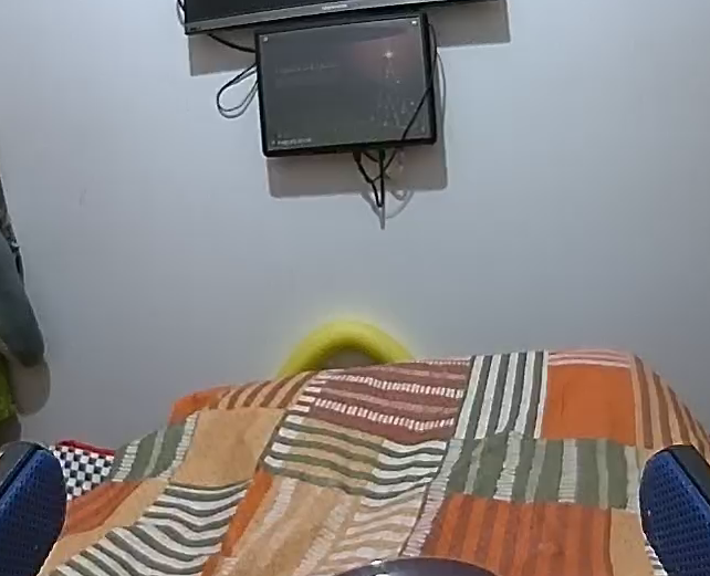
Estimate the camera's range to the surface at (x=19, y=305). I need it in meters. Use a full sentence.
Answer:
Relative to the camera, the surface at (x=19, y=305) sits at a depth of 1.674 meters.
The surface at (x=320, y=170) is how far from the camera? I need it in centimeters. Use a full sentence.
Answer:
The surface at (x=320, y=170) lies at roughly 157.1 centimeters from the camera.
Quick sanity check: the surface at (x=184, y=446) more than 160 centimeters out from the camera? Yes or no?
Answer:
no
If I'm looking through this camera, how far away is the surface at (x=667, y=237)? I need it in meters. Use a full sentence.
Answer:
The surface at (x=667, y=237) lies at roughly 1.463 meters from the camera.
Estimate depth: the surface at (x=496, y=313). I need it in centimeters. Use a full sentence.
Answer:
The distance between the lens and the surface at (x=496, y=313) is 156.5 centimeters.
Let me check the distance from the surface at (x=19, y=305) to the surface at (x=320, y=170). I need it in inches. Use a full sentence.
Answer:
The vector from the surface at (x=19, y=305) to the surface at (x=320, y=170) has a length of 34.7 inches.
